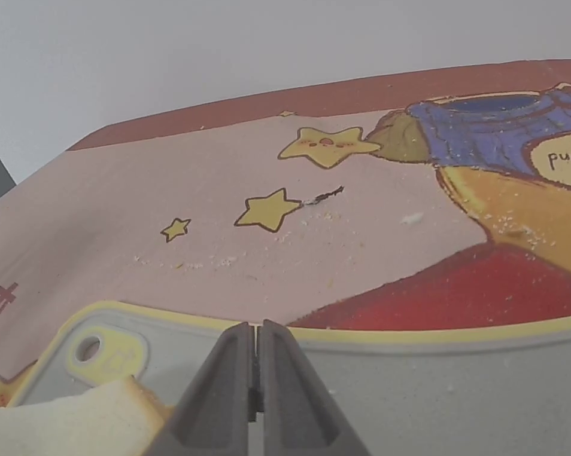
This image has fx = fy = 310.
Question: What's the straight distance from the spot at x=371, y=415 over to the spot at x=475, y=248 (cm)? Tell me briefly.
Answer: The estimated distance from the spot at x=475, y=248 to the spot at x=371, y=415 is 7.4cm.

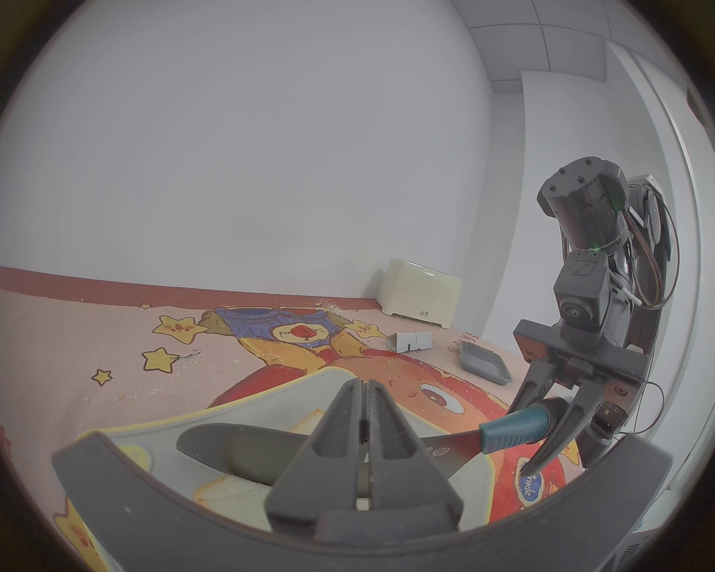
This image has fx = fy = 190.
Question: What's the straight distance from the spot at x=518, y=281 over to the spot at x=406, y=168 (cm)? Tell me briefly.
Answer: The estimated distance from the spot at x=406, y=168 to the spot at x=518, y=281 is 95.4cm.

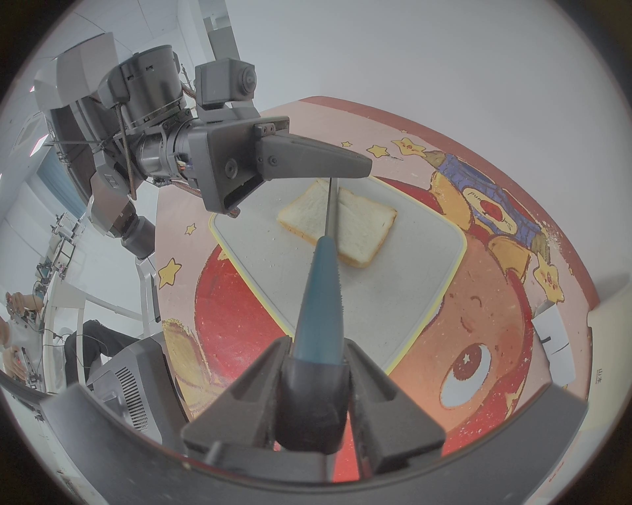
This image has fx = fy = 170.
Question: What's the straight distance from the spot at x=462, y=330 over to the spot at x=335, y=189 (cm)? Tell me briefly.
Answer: The estimated distance from the spot at x=335, y=189 to the spot at x=462, y=330 is 19.4cm.

